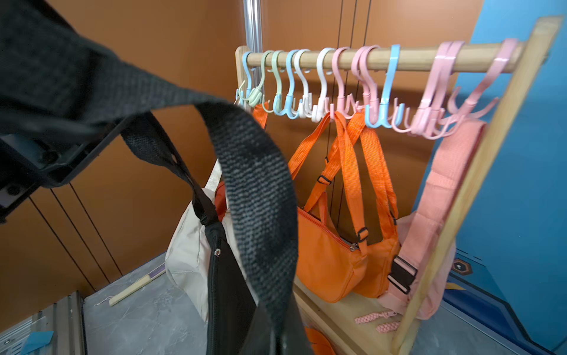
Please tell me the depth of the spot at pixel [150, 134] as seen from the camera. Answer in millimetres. 137
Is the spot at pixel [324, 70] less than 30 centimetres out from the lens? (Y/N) N
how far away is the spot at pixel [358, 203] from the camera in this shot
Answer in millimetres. 361
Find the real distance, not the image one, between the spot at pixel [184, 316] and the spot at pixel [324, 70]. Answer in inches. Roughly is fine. 26
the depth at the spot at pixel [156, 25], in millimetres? 531
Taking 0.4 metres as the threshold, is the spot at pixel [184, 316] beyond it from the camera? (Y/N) Y
